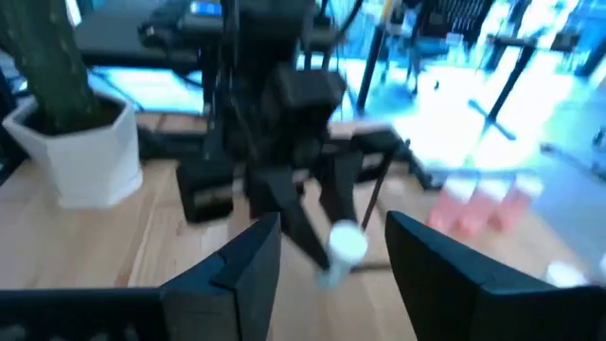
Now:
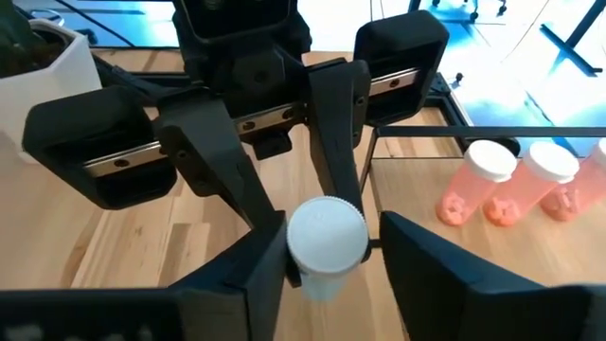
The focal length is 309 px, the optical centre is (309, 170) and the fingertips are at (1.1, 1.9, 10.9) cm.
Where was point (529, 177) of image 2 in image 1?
[481, 200]
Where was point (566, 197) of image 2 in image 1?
[503, 214]
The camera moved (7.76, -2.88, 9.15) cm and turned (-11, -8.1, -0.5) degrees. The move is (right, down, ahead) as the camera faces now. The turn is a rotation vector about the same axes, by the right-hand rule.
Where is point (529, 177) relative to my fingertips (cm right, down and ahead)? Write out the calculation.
Match in image 1: (481, 200)
Lens distortion: small
Corrected for the turn = (481, 200) rotated by (11, 8.1, 0.5) degrees = (543, 142)
Disparity in y = 142 - 177 = -35 px
Pixels from centre = 142 - 170 = -28 px
Depth = (focal length * move down - pixels from centre * move ahead) / disparity = (309 * (-2.88) - (-28) * 9.15) / (-35) = (-889.92 - (-256.2)) / (-35) = -633.72 / (-35) = 18.1 cm
Right of the camera ~ 13.1 cm
Down from the camera ~ 0.4 cm
From the fingertips = (right, down, depth) - fingertips = (13.1, 0.4, 18.1) - (1.1, 1.9, 10.9) = (12.0, -1.5, 7.2) cm
Between the fingers? no
